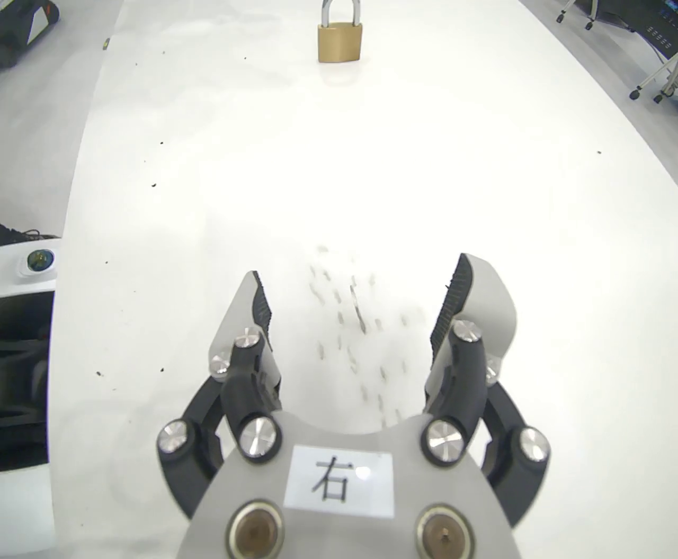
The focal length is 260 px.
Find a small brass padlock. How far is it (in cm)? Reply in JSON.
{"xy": [340, 41], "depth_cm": 24.9}
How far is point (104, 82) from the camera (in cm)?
24.7
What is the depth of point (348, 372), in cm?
15.0
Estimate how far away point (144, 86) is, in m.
0.24
